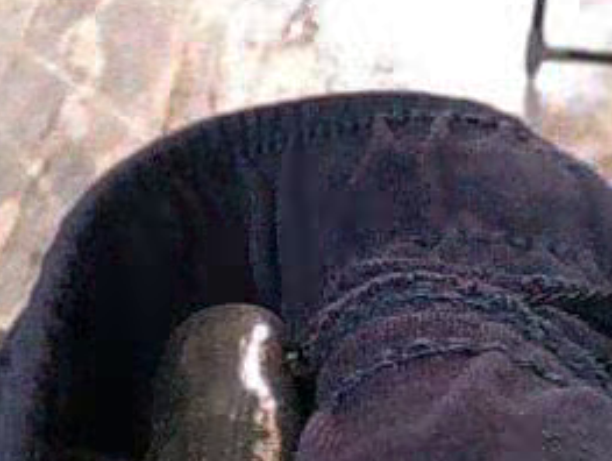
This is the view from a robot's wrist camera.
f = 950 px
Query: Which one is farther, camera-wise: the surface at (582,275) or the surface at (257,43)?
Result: The surface at (257,43) sits farther back.
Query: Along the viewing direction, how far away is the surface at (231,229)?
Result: Roughly 0.114m.
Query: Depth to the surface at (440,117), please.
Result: 0.116m from the camera.
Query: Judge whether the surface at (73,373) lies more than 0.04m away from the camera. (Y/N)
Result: Y.
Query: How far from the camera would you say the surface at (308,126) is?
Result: Approximately 0.116m.
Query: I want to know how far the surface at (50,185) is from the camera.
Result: About 1.301m.
